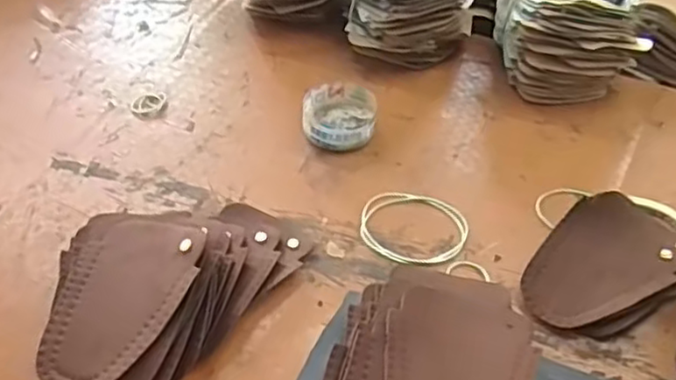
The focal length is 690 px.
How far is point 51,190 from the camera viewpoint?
0.55m

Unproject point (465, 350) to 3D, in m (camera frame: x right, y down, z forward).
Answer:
(0.076, 0.095, 0.411)

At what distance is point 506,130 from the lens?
0.63 metres

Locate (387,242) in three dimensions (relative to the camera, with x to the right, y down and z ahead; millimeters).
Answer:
(38, 40, 526)

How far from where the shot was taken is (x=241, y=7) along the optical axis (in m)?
0.76

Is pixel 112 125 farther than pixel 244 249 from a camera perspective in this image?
Yes

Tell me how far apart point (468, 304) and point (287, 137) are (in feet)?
0.79

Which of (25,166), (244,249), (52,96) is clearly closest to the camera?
(244,249)

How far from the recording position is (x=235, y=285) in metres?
0.47

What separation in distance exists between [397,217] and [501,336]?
5.85 inches

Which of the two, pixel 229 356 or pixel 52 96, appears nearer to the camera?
pixel 229 356

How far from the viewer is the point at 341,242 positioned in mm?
524

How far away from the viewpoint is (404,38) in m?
0.67

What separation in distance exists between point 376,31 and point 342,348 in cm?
36.2

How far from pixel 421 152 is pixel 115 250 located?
0.881 ft

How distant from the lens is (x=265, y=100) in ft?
2.13

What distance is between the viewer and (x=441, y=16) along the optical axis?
66.9cm

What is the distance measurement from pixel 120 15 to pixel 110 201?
0.28 meters

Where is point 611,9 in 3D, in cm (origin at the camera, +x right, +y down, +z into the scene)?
(24.3, -16.0, 61.6)

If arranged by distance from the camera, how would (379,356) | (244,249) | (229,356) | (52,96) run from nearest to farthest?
(379,356), (229,356), (244,249), (52,96)

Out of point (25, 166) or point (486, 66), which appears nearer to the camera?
point (25, 166)

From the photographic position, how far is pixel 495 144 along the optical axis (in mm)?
613

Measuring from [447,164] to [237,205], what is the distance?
0.18 metres
